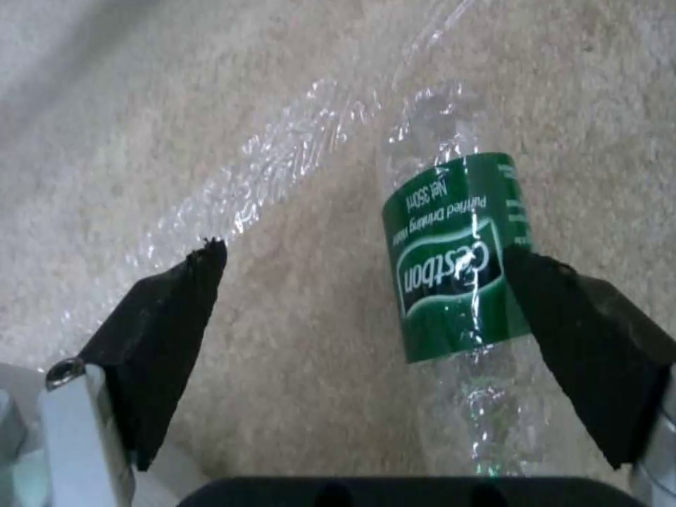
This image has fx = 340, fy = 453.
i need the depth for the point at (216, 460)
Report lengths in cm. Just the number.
19
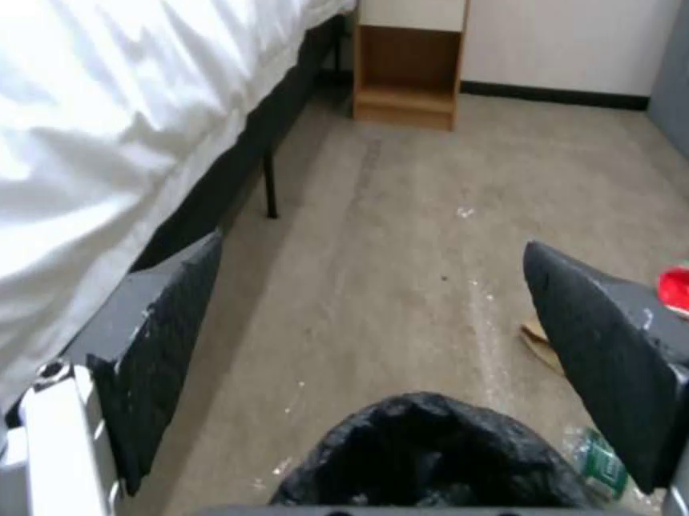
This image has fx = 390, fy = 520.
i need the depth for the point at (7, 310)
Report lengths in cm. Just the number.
28
